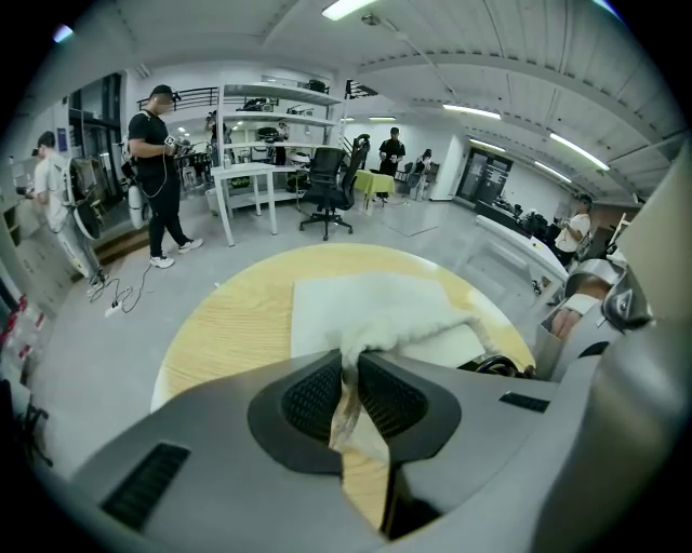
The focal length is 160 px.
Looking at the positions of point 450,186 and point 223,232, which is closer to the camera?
point 223,232

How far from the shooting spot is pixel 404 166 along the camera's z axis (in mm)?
4990

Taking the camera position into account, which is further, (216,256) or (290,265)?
(216,256)

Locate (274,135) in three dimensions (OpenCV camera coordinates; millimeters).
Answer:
(-1065, -2026, 1876)

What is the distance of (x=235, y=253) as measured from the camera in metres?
1.47

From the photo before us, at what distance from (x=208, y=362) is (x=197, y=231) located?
2.45 m

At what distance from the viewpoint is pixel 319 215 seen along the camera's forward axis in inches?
83.33

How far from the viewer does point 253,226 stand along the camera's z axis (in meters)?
1.94

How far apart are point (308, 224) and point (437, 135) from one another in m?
5.48

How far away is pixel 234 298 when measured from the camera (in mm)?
230

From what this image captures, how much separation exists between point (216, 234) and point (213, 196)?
2.605ft

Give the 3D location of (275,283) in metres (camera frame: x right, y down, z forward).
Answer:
(-0.121, 0.018, 0.265)

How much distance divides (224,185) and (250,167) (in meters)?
0.90

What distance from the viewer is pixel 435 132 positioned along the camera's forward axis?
396.5 centimetres

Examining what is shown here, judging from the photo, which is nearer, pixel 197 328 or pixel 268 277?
pixel 197 328

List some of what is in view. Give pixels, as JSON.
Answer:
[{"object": "white bag", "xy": [378, 309]}]

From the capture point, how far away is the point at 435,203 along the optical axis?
16.125ft

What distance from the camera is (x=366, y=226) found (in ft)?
7.98
